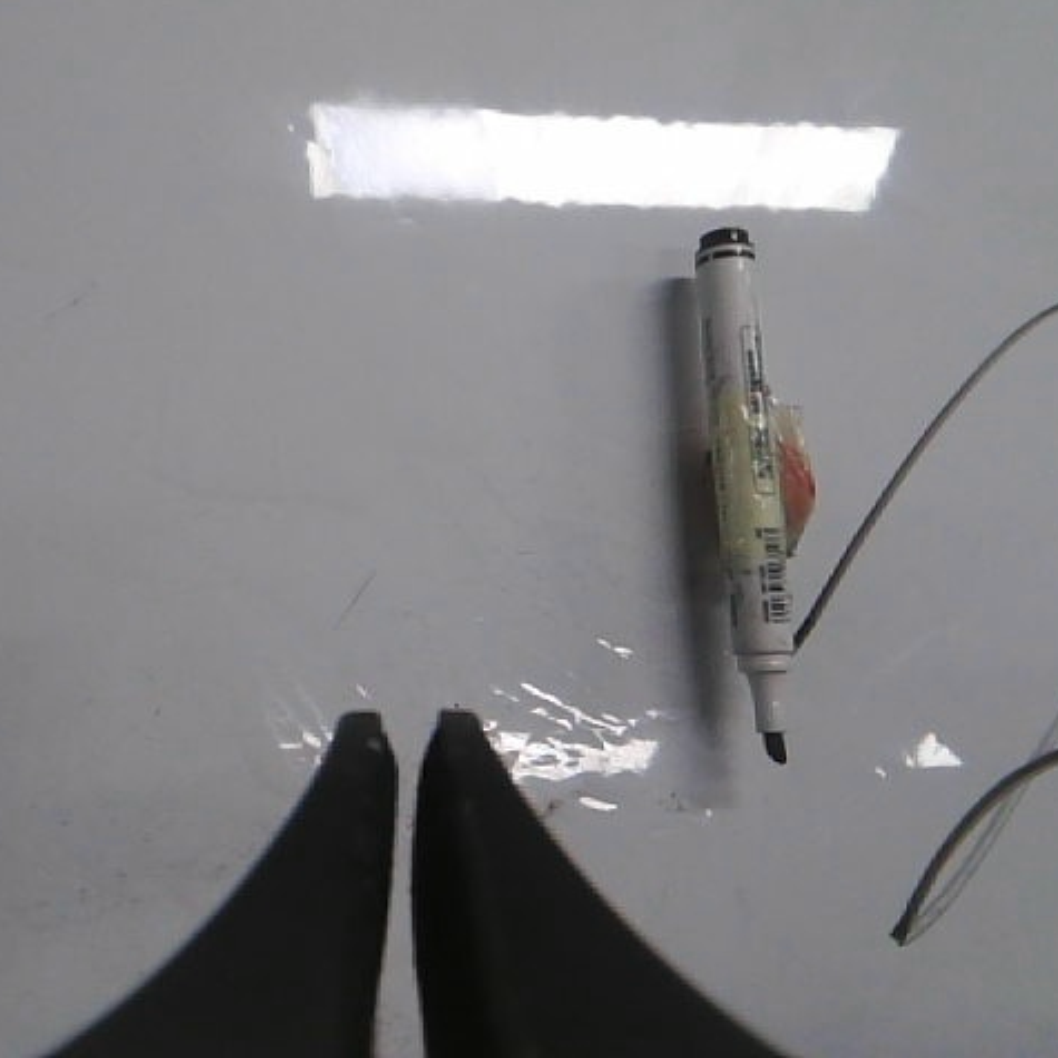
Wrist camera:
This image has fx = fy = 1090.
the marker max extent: 13.6 cm
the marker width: 1.6 cm
